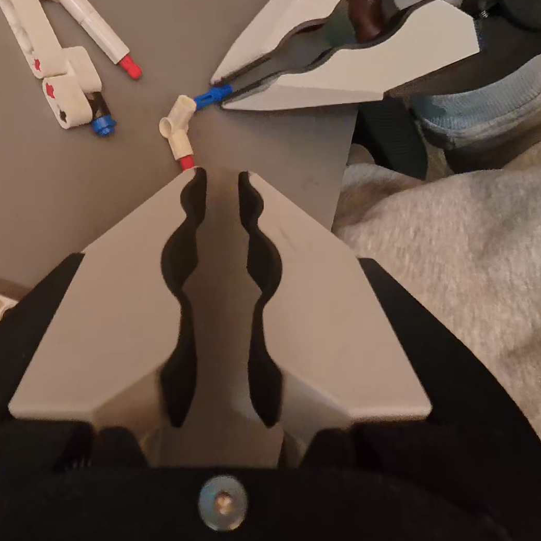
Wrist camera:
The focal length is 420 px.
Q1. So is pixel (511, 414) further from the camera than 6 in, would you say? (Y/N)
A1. N

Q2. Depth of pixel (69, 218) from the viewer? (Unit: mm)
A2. It's 117 mm away.

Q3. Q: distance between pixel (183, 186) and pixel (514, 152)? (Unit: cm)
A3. It's about 27 cm.

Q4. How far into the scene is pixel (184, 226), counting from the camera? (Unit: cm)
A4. Depth: 10 cm.

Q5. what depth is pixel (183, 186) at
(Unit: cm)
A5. Looks like 12 cm.

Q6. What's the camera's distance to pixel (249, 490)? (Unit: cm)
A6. About 6 cm.

